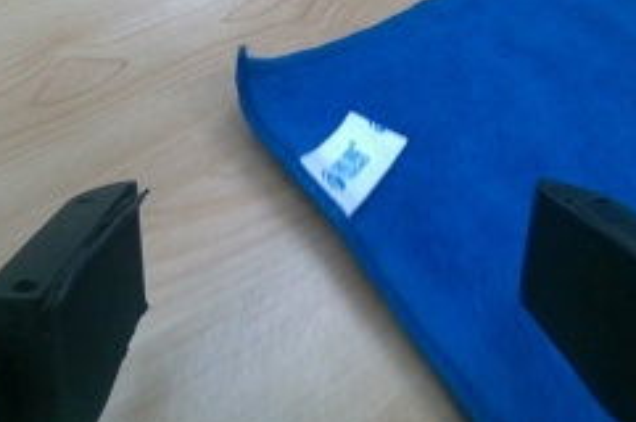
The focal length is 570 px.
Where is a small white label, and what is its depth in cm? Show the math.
Position in the image: (347, 164)
Opposite edges: (336, 133), (378, 180)
Span in pixels = √((378 - 336)² + (180 - 133)²) = 63 px
Actual span ≈ 1.9 cm
Distance = focal length · actual span / span in pixels = 570 · 1.9 / 63 = 17.2 cm
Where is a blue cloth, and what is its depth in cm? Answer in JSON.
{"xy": [616, 72], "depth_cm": 20.5}
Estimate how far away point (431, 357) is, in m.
0.142
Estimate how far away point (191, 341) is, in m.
0.140
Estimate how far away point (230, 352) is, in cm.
14.0
